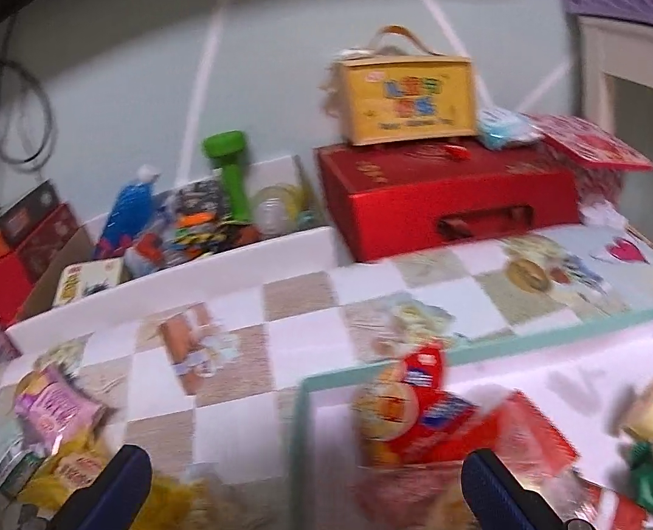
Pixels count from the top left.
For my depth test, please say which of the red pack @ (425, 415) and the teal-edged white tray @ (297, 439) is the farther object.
The teal-edged white tray sits farther back.
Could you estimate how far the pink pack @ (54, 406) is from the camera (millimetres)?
Somewhere near 215mm.
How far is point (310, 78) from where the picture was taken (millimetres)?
Roughly 562mm from the viewpoint.
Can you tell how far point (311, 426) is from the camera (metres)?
It's roughly 0.214m from the lens.
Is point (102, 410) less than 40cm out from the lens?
yes
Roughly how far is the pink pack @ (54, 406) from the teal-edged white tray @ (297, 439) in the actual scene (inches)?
Just about 7.6in.
